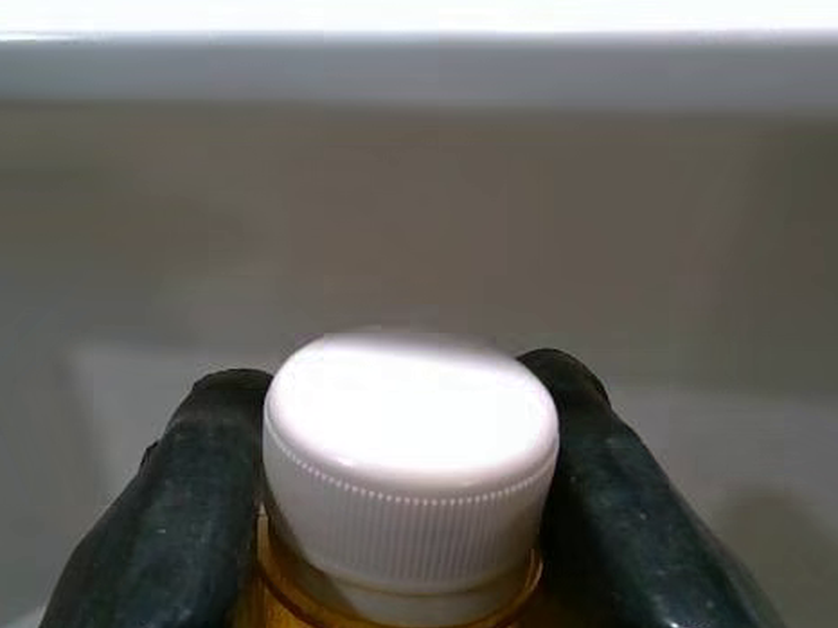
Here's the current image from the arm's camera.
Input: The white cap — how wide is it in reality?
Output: 25 millimetres
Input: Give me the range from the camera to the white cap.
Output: 62 millimetres
